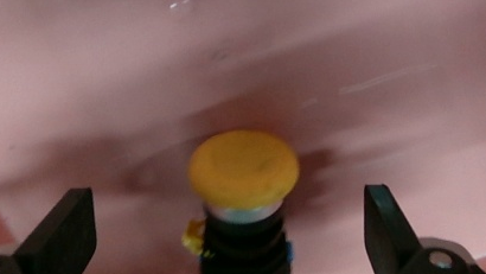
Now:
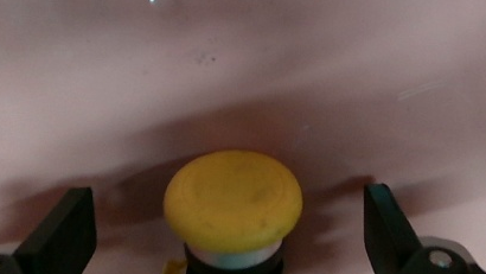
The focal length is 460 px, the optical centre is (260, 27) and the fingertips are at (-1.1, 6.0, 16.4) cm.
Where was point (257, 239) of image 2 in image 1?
[263, 199]
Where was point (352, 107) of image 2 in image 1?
[340, 89]
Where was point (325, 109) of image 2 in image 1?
[318, 90]
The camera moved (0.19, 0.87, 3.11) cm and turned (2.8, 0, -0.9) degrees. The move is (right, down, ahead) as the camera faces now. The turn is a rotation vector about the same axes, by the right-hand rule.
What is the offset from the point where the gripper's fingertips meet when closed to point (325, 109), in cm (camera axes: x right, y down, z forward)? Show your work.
Same point in image 1: (318, 90)
Lens distortion: small
Corrected for the turn = (318, 90) rotated by (-2.8, 0, 0.9) degrees = (317, 114)
Shift in x = 317 - 325 = -8 px, too small to triangulate
Depth: about 14.6 cm
Right of the camera = (x - centre x) * depth / focal length = (325 - 260) * 14.6 / 460 = 2.1 cm
Down from the camera = (y - centre y) * depth / focal length = (109 - 27) * 14.6 / 460 = 2.6 cm
Offset = (right, down, depth) - fingertips = (2.1, 2.6, 14.6) - (-1.1, 6.0, 16.4) = (3.2, -3.4, -1.8) cm
Between the fingers? no
